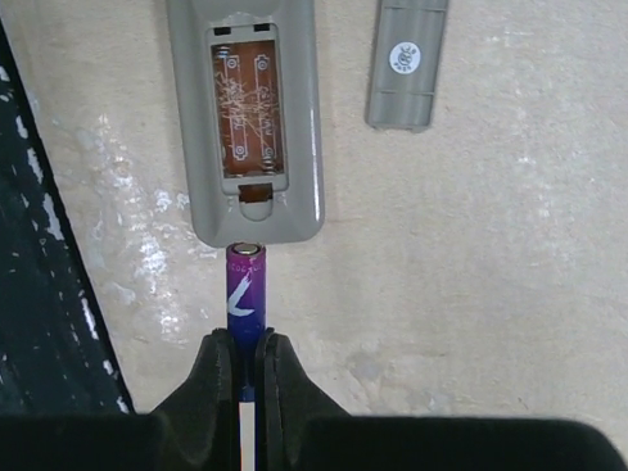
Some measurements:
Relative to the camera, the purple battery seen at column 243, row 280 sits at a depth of 14 centimeters.
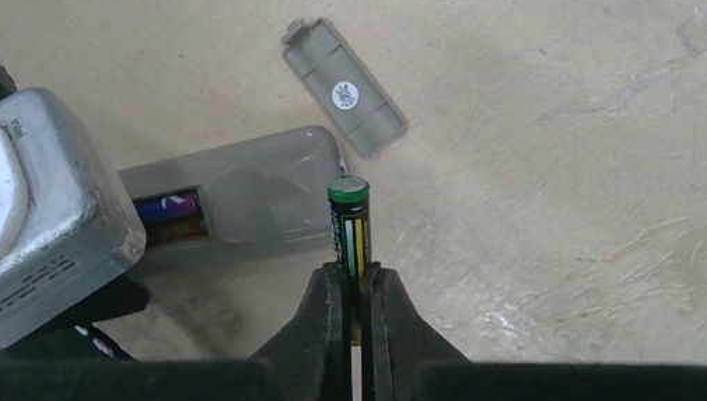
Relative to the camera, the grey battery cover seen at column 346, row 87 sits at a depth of 24 centimeters.
